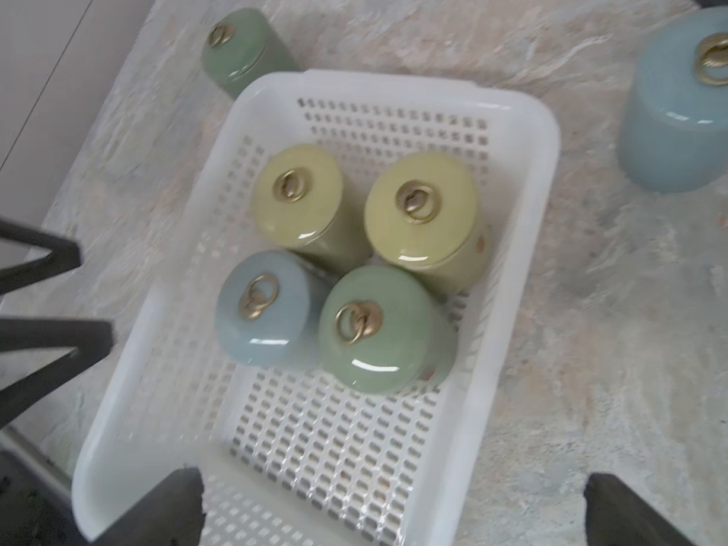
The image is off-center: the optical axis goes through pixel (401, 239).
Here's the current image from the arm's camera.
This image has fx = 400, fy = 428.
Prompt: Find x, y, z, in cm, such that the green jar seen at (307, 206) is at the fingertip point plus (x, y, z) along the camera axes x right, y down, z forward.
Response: (-6.5, -8.6, 20.7)

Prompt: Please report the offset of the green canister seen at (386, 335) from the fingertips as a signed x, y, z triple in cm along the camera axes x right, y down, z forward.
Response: (-0.4, -0.5, 15.6)

